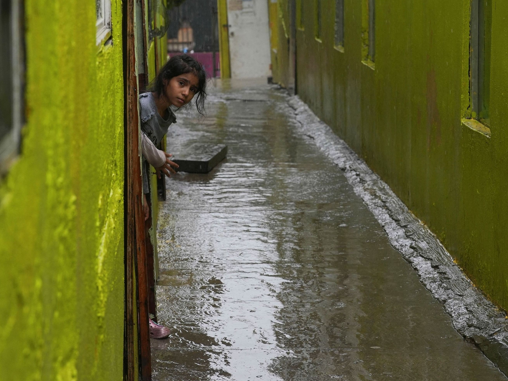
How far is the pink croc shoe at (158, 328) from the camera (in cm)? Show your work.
Edge pixels: (149, 330), (170, 330)
True size parallel to the image plane ≈ 11.6 cm
Apparent size = 170 - 149 = 21 px
Focal length ≈ 760 px
Depth = focal length * true size / apparent size = 760 * 11.6 / 21 = 419.8 cm
